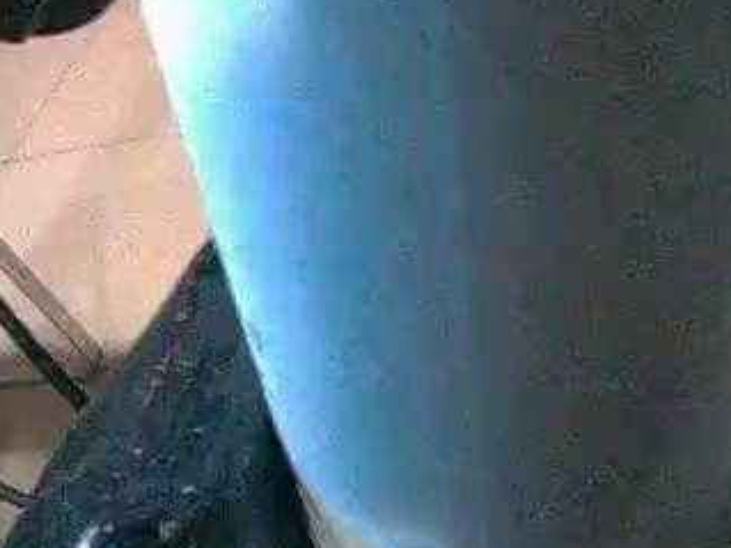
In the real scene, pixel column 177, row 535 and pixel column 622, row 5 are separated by 4.5 cm, point to point.
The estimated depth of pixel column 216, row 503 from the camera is 6.5 cm.
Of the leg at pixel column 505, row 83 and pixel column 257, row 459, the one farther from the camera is pixel column 257, row 459.
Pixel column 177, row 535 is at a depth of 6.3 cm.
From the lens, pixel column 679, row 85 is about 4.3 cm away.
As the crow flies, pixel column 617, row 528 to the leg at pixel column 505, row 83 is 3.8 cm.
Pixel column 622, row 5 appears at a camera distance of 4.0 cm.
